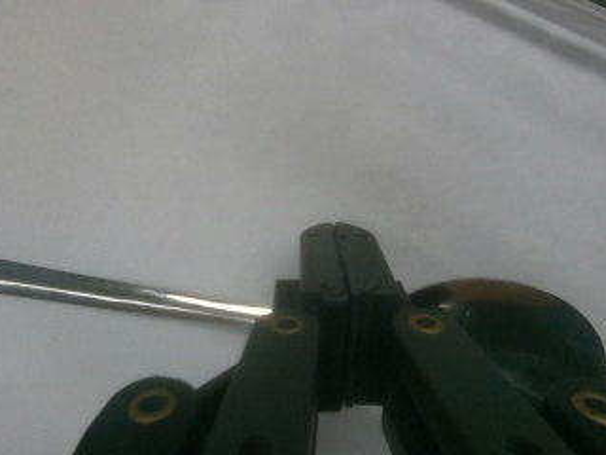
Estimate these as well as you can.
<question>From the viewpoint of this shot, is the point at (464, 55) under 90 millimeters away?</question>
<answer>No</answer>
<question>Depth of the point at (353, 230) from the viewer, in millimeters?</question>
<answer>Maybe 107 millimeters.</answer>
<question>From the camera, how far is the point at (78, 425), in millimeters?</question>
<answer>Roughly 105 millimeters.</answer>
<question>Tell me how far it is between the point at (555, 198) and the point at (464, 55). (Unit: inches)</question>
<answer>They're about 2.2 inches apart.</answer>
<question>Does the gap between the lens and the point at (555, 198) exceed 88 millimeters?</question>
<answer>Yes</answer>
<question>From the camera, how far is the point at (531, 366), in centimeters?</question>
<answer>About 8.4 centimeters.</answer>
